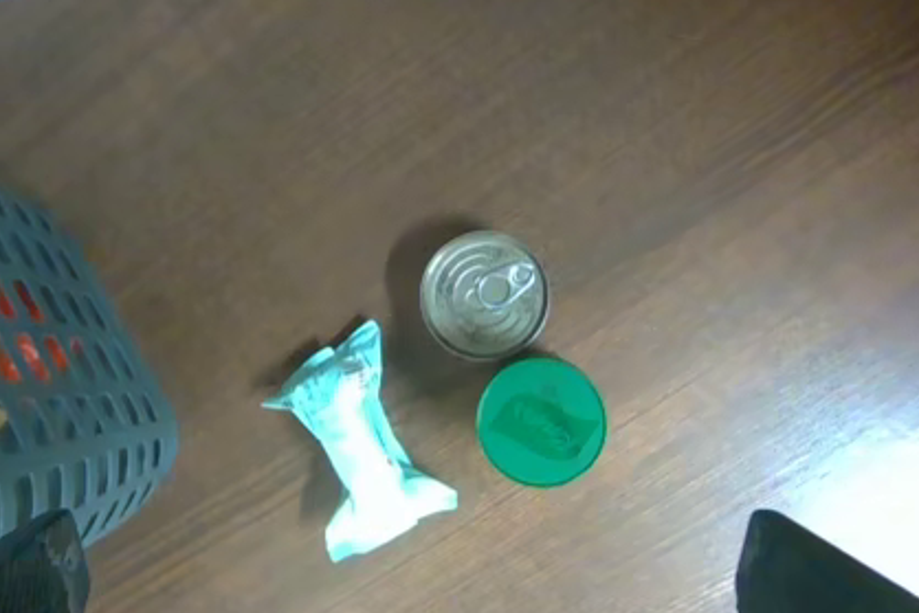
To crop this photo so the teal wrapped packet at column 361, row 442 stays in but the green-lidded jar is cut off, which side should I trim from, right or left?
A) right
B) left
A
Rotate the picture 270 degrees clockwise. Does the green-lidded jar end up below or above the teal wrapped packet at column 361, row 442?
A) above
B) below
A
